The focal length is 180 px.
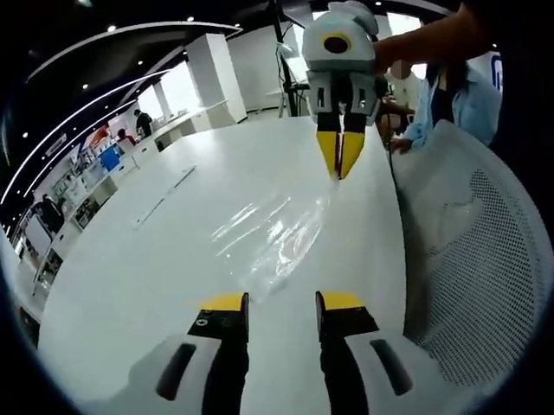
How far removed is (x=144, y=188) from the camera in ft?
1.919

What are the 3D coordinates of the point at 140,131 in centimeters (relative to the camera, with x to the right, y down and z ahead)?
(-305.3, -163.9, 282.8)

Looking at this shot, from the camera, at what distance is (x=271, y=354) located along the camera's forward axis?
5.91 inches

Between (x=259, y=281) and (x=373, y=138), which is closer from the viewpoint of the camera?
(x=259, y=281)

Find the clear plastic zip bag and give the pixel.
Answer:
(275, 233)

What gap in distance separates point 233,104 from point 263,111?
0.918 m

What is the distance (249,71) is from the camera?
3492 mm

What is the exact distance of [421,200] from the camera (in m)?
0.234

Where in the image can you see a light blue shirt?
(467, 104)

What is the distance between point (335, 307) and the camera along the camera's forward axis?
0.085 meters

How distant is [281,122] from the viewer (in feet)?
2.520

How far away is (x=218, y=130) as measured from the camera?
94.4 cm

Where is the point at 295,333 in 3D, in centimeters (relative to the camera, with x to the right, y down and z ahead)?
(1.5, 13.7, 16.6)

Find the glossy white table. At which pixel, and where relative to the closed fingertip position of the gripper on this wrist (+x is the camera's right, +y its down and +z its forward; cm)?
(173, 259), offset (-19.4, 4.4, 15.7)

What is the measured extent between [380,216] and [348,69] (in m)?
0.218

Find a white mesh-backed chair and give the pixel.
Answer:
(485,251)

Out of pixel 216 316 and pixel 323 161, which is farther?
pixel 323 161

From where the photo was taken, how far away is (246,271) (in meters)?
0.242

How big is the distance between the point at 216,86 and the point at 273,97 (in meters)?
1.409

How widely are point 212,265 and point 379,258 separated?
242 mm

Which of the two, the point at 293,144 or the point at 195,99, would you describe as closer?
the point at 293,144
